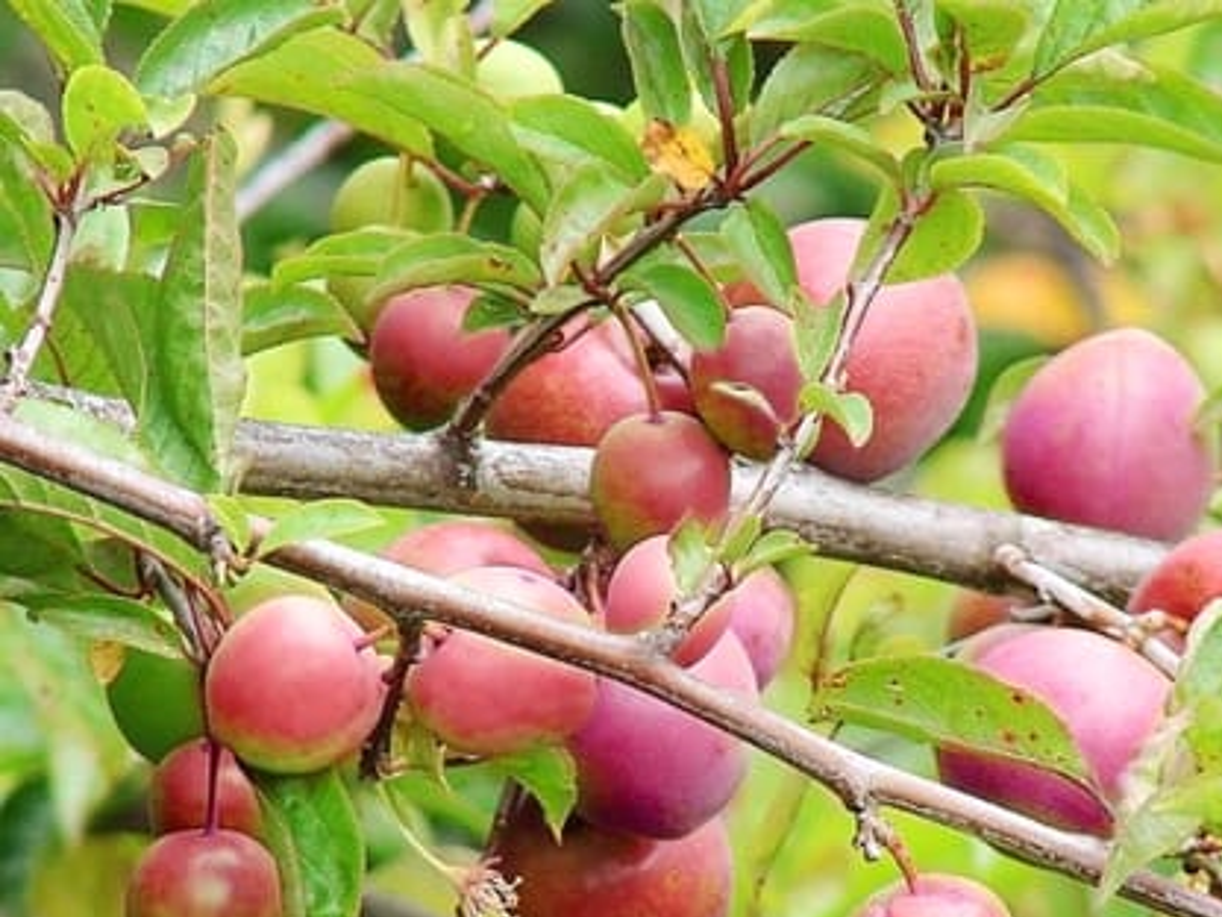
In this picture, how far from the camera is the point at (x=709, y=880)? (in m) About 0.658 metres.
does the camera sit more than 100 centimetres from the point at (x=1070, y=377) No
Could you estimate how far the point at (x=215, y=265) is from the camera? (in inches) Close to 24.2 inches.
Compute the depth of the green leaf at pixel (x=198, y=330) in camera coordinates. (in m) The depth is 0.618 metres.
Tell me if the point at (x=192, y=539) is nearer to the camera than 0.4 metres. No
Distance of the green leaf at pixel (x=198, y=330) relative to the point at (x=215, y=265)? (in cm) My estimate is 0.9 centimetres.
